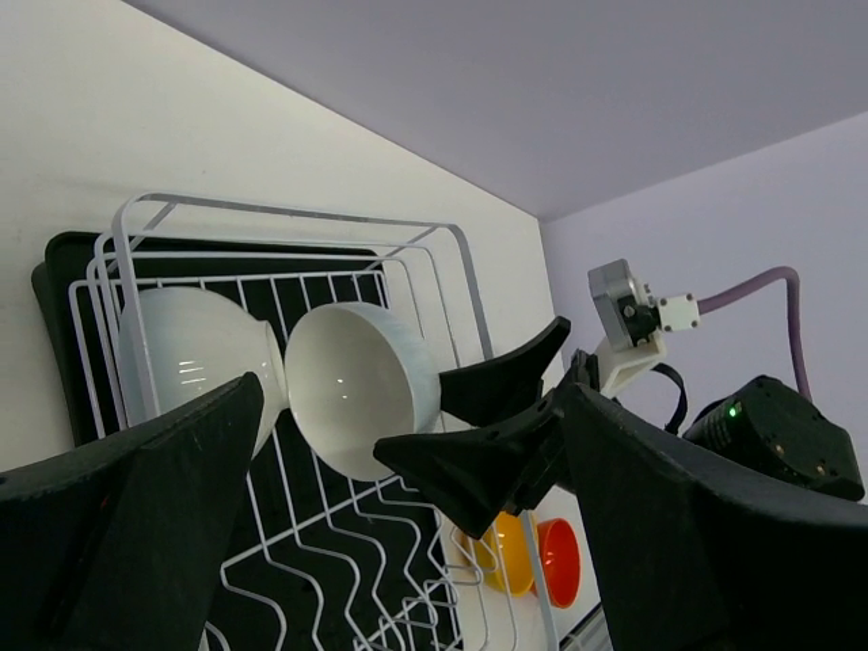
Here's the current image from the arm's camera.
Q: Suppose the white bowl seen at x=362, y=380 doesn't move. Would the rack seen at x=441, y=606 have to travel farther from the camera or closer to the camera to reach it?
Options: farther | closer
A: closer
Q: Up or down in the image: which way must the rack seen at x=441, y=606 move to reach the white bowl seen at x=362, y=380?
Options: up | down
A: up
Q: Does going left move the gripper toward the rack seen at x=441, y=606?
Options: Yes | No
A: No
Q: How should the gripper move sideways to line up with the white bowl seen at x=362, y=380: to the left or to the right?
Options: right | left
A: left
